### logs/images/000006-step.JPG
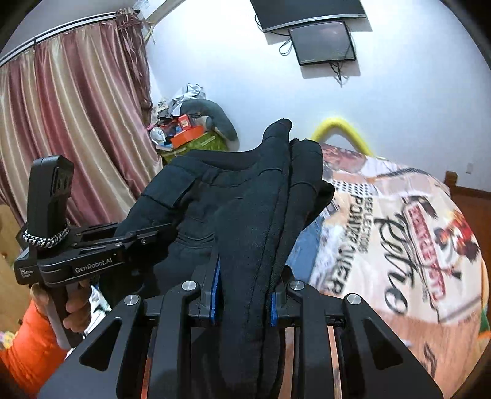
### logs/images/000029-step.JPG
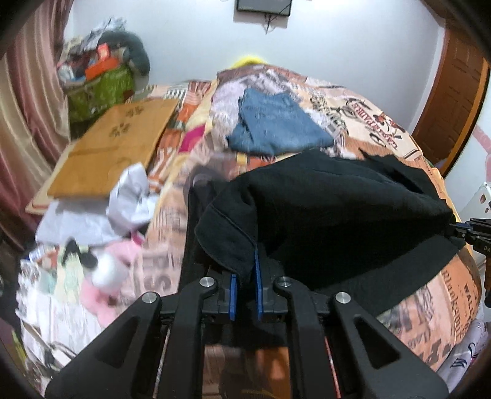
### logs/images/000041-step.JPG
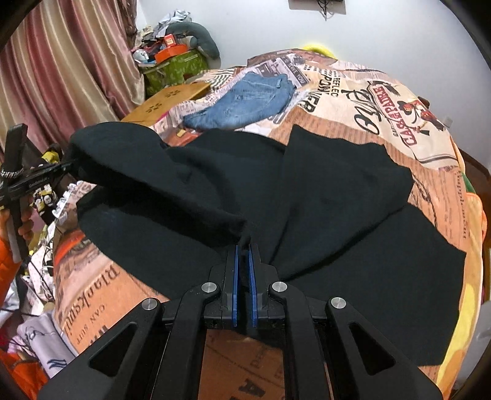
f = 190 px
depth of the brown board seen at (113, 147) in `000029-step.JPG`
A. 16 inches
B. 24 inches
A
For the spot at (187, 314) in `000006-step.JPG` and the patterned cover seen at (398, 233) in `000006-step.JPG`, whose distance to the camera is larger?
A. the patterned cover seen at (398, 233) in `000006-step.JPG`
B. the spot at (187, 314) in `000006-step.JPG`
A
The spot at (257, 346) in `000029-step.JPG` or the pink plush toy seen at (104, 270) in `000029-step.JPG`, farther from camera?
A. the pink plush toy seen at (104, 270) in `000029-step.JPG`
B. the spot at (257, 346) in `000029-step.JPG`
A
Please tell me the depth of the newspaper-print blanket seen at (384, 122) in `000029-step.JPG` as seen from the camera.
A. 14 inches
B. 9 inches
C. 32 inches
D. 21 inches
D
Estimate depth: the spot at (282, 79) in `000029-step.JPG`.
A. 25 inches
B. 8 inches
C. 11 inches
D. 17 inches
A
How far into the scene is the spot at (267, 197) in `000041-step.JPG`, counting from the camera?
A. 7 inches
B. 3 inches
A
